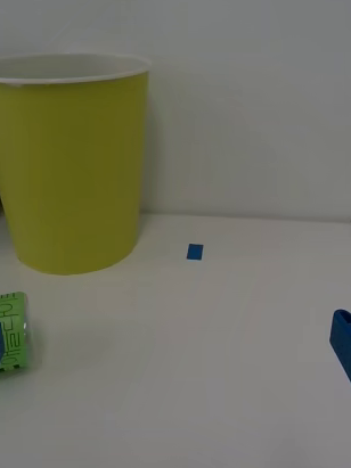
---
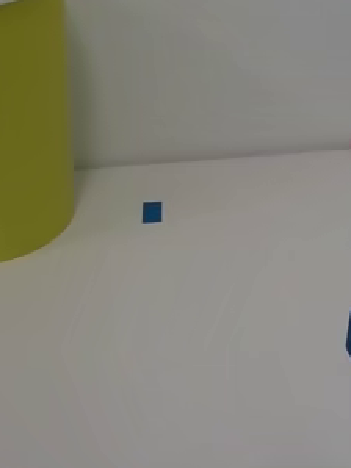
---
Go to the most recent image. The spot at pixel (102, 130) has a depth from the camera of 66 cm.
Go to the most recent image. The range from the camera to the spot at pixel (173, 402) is 41 cm.
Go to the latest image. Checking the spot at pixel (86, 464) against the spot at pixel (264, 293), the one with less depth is the spot at pixel (86, 464).
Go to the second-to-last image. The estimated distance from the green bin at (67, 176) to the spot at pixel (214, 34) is 26 cm.
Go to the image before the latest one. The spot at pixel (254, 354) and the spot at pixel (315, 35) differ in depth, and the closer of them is the spot at pixel (254, 354).
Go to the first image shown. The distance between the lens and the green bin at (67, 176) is 46 cm.
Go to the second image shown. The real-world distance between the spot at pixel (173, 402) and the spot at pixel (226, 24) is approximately 38 cm.
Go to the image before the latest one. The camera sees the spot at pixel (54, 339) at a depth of 43 cm.
